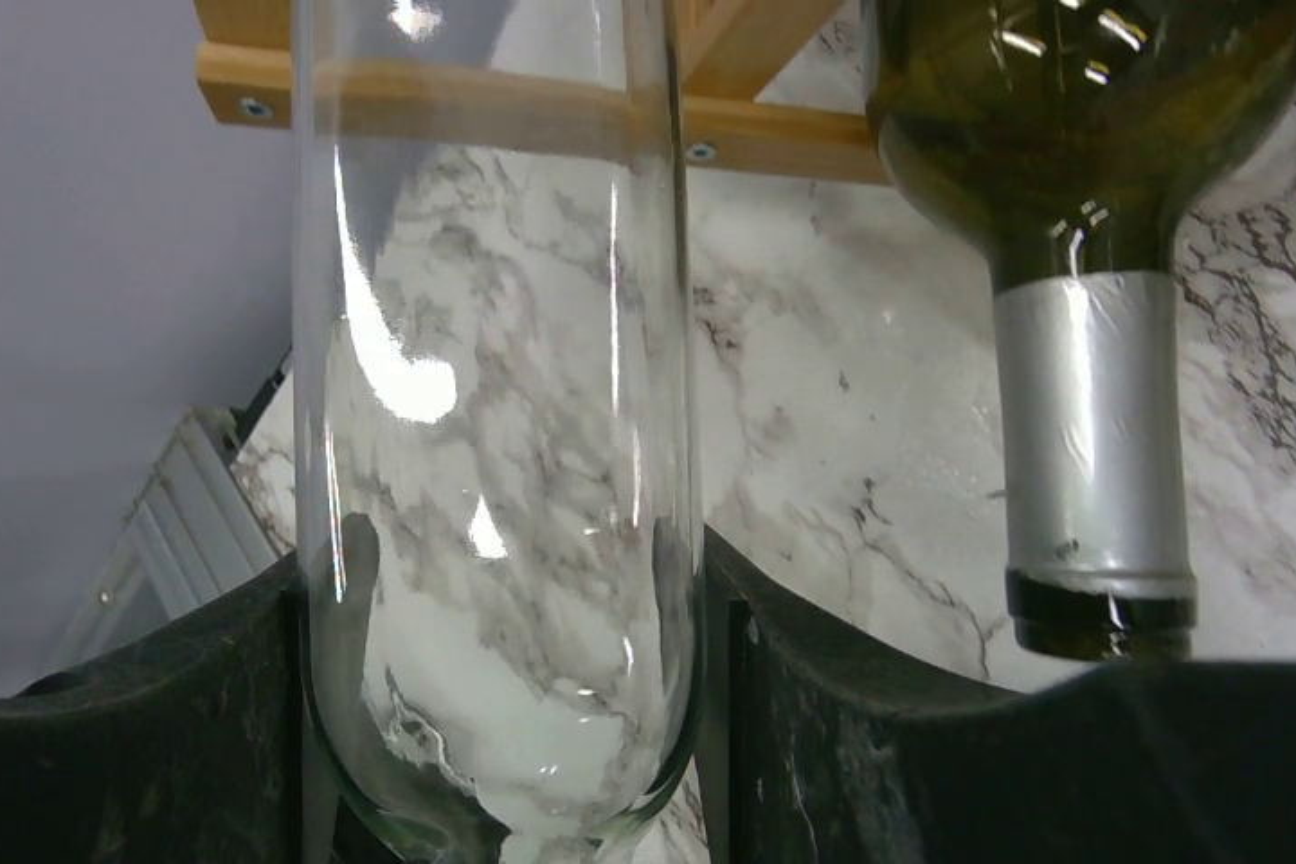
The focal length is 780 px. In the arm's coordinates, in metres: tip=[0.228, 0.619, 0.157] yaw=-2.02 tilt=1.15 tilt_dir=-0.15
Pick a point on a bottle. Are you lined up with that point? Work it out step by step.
Bottle: pixel (1066, 112)
Where the gripper would land, going straight down: (763, 555)
Gap right in the image ~ 0.095 m
Gap up in the image ~ 0.072 m
Image right, in the arm's axes = (cos(yaw), sin(yaw)) = (cos(-2.02), sin(-2.02)) = (-0.434, -0.901)
Image up, in the arm's axes = (-sin(yaw), cos(yaw)) = (0.901, -0.434)
Move = gap right * image right + gap up * image up = 0.095 * (-0.434, -0.901) + 0.072 * (0.901, -0.434) = (0.024, -0.117) m
Goal = tip + move = (0.228, 0.619) + (0.024, -0.117) = (0.252, 0.502) m
Distance to move = sqrt(0.024**2 + (-0.117)**2) = 0.119 m
Lined up (within 0.02 m)? 0.119 >= 0.02, so no
